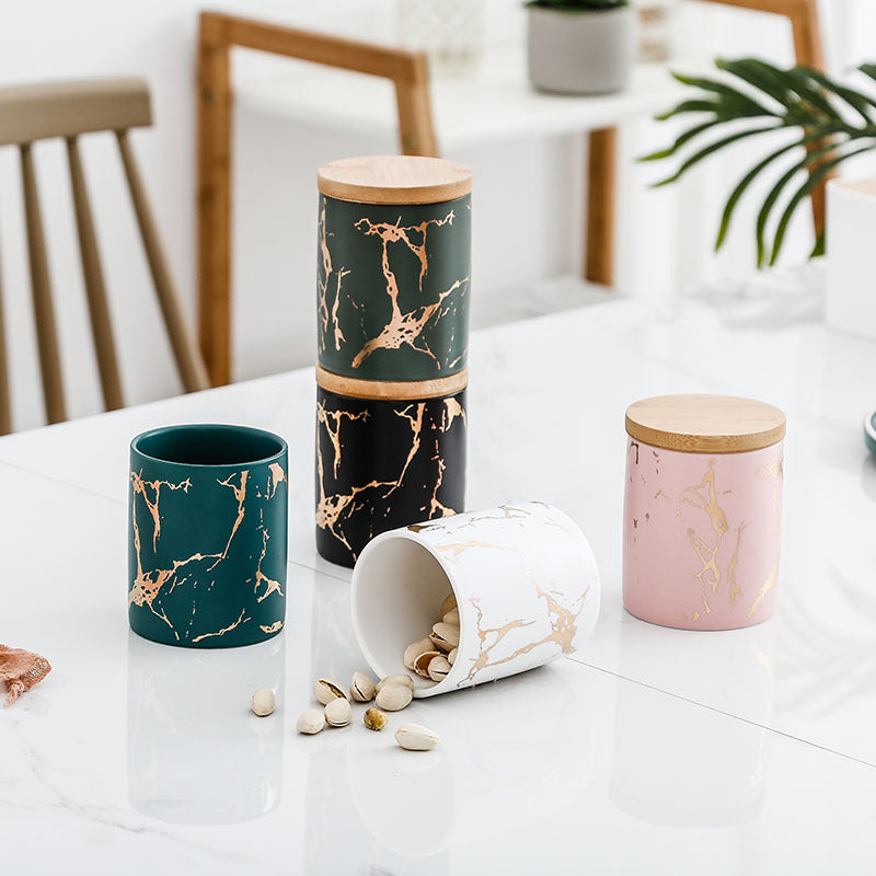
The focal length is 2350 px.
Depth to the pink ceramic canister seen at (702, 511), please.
Measured from the camera, the pink ceramic canister seen at (702, 511) is 1.15 m away.
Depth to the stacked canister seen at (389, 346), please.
Measured from the camera, the stacked canister seen at (389, 346) is 1.20 m away.
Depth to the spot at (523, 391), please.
Measured from the camera, the spot at (523, 391) is 1.55 m away.
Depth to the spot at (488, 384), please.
Measured from the camera, the spot at (488, 384) is 1.57 m away.
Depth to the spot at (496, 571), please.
Measured from the camera, the spot at (496, 571) is 1.09 m away.
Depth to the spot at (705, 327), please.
Measured from the camera, the spot at (705, 327) is 1.71 m away.
